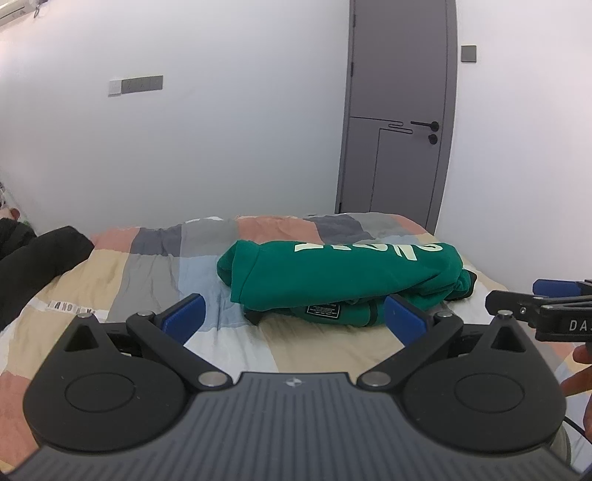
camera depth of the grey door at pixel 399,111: 1.36 m
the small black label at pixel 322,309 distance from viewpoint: 0.48 m
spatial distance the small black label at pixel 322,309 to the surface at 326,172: 1.59 m
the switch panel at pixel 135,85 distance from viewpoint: 1.22 m
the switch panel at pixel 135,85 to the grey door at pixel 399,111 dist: 1.52 m
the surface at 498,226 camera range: 0.95 m
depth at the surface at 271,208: 1.89 m
